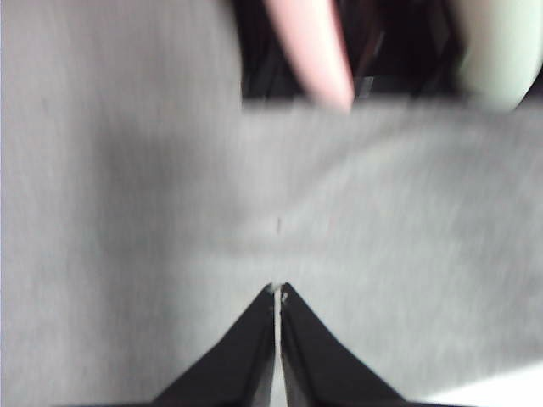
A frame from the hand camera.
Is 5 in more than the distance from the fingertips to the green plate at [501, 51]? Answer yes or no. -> No
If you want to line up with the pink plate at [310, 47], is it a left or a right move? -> Right, judging by the image.
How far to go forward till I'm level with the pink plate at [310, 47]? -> About 123 mm.
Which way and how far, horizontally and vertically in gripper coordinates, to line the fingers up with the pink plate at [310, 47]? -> Move 17 mm to the right and 77 mm up.
